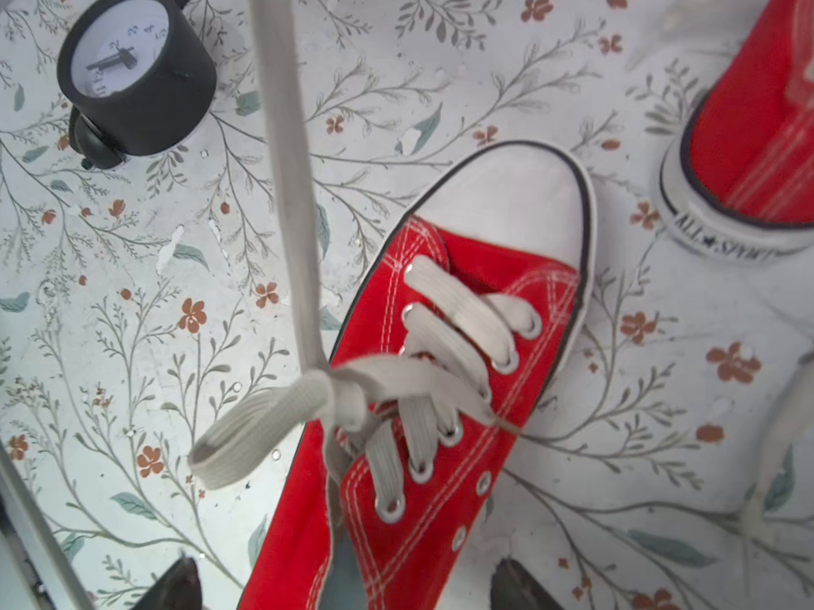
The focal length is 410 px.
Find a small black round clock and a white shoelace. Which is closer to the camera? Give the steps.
Small black round clock: at (138, 75), depth ≈ 23.9 cm
White shoelace: at (439, 391), depth ≈ 13.1 cm
Depths: 13.1 < 23.9
Closer: white shoelace
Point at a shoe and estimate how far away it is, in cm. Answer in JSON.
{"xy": [459, 330], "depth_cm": 15.2}
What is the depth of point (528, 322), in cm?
14.9
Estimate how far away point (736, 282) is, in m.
0.17
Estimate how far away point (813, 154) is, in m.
0.12
